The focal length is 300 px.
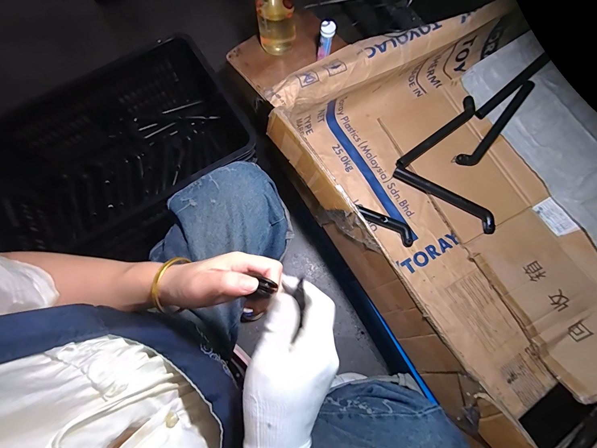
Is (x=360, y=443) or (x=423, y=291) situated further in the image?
(x=423, y=291)

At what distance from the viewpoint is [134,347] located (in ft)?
0.786

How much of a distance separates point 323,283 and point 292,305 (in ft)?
2.080

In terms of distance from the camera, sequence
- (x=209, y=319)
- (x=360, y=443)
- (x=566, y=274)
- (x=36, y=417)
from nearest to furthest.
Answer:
(x=36, y=417)
(x=360, y=443)
(x=209, y=319)
(x=566, y=274)

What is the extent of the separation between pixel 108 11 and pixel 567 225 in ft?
5.308

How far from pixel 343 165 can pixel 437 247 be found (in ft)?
0.915

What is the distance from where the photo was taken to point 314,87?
1.969ft

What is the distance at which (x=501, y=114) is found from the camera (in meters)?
0.680

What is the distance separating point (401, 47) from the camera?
2.023ft

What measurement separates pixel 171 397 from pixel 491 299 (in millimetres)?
630

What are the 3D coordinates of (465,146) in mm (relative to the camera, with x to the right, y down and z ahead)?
(391, -181, 693)

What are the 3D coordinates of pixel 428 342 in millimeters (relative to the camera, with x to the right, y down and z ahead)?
(232, 211, 528)

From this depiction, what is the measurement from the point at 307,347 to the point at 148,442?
13.4 centimetres

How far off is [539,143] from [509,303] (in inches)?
14.16

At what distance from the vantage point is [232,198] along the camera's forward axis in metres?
0.447

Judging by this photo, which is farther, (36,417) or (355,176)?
(355,176)

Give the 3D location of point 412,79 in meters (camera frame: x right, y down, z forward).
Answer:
(0.285, -0.360, 0.739)

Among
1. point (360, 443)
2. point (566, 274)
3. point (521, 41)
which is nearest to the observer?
point (360, 443)

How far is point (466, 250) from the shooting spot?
25.44 inches

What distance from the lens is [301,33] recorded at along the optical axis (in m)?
0.762

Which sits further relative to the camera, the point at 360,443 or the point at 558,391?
the point at 558,391

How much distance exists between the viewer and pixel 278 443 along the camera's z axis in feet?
0.716

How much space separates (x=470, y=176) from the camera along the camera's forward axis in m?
0.687
